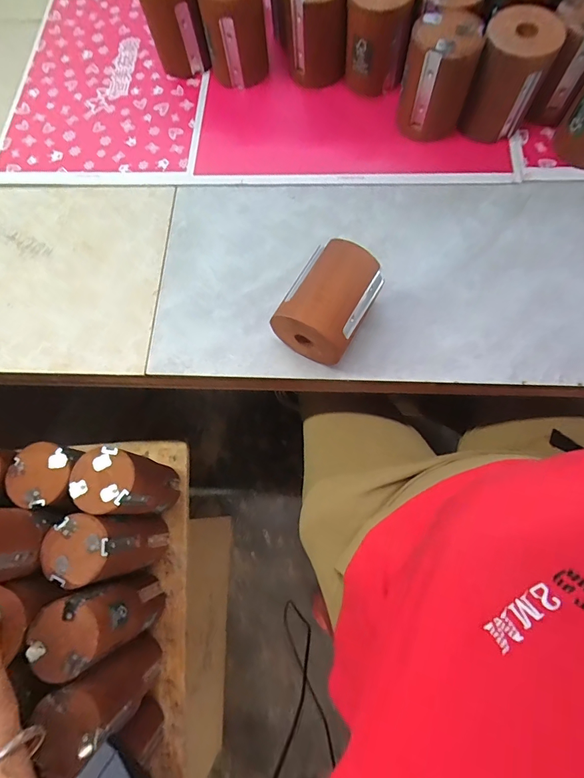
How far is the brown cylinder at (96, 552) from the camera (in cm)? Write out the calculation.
Edge pixels: (40, 565), (168, 528)
True size ≈ 18.2 cm
Apparent size = √((168 − 40)² + (565 − 528)²) = 133 px
Focal length ≈ 390 px
Depth = focal length × true size / apparent size = 390 × 18.2 / 133 = 53.4 cm
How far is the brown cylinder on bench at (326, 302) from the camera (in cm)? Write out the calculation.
Edge pixels: (358, 245), (297, 353)
True size ≈ 12.8 cm
Apparent size = √((358 − 297)² + (353 − 245)²) = 124 px
Depth = focal length × true size / apparent size = 390 × 12.8 / 124 = 40.3 cm
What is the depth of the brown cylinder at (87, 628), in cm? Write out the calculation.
Edge pixels: (28, 663), (154, 577)
True size ≈ 19.8 cm
Apparent size = √((154 − 28)² + (663 − 577)²) = 153 px
Depth = focal length × true size / apparent size = 390 × 19.8 / 153 = 50.5 cm
